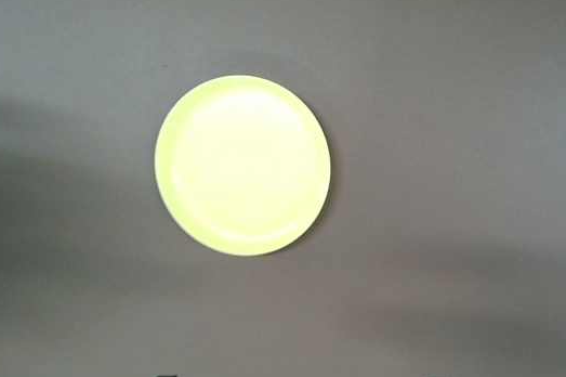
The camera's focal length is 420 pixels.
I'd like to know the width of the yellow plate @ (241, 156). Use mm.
182 millimetres
